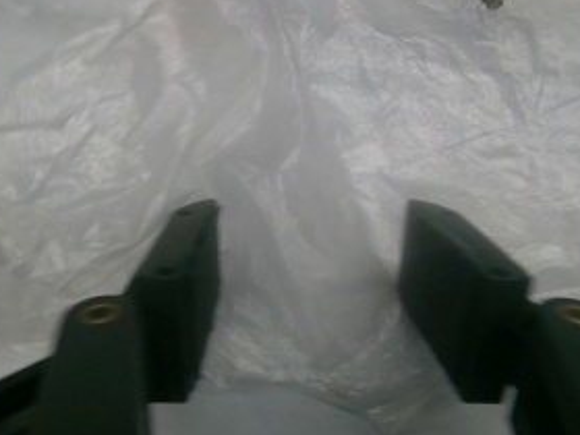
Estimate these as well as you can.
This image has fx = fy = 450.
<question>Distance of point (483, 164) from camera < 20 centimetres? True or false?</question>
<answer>true</answer>
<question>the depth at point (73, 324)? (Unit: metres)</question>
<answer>0.066 metres</answer>
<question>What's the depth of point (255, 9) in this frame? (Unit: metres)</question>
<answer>0.157 metres</answer>
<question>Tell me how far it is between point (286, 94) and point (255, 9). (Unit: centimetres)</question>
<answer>4.2 centimetres</answer>
